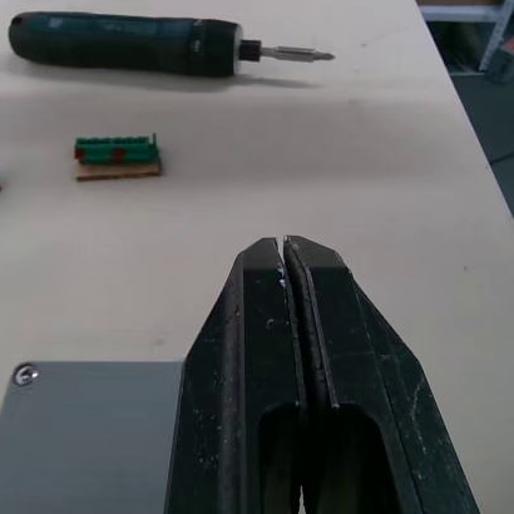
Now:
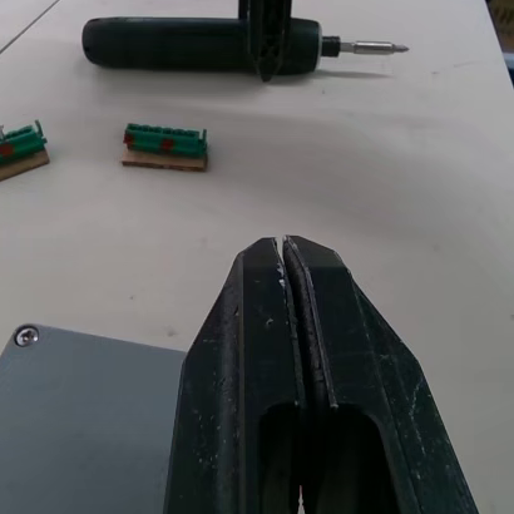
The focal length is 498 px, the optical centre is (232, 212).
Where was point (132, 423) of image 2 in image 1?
[145, 439]
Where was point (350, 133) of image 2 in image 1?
[293, 116]
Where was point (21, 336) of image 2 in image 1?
[20, 375]
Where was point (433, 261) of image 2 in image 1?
[388, 229]
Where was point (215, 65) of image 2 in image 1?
[151, 66]
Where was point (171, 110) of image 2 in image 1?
[115, 118]
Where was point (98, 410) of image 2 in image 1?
[110, 434]
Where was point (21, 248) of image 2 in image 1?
out of view
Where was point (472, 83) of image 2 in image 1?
[398, 50]
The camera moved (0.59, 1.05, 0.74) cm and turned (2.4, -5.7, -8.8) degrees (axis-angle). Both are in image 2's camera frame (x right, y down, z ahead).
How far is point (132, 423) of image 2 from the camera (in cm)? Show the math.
In image 1: (145, 439)
Lens distortion: small
With the camera's turn undone = (145, 439) rotated by (-2.4, 5.7, 8.8) degrees = (159, 448)
Parallax in x = 159 - 132 = 27 px
Pixels from centre = 159 - 232 = -73 px
Depth = (focal length * move right - pixels from centre * move ahead) / parallax = (498 * 0.59 - (-73) * 0.74) / 27 = (293.82 - (-54.02)) / 27 = 347.84 / 27 = 12.9 cm
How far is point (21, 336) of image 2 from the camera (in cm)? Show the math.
In image 1: (20, 375)
Lens distortion: small
With the camera's turn undone = (20, 375) rotated by (-2.4, 5.7, 8.8) degrees = (51, 362)
Parallax in x = 51 - 21 = 30 px
Pixels from centre = 51 - 232 = -181 px
Depth = (focal length * move right - pixels from centre * move ahead) / parallax = (498 * 0.59 - (-181) * 0.74) / 30 = (293.82 - (-133.94)) / 30 = 427.76 / 30 = 14.3 cm
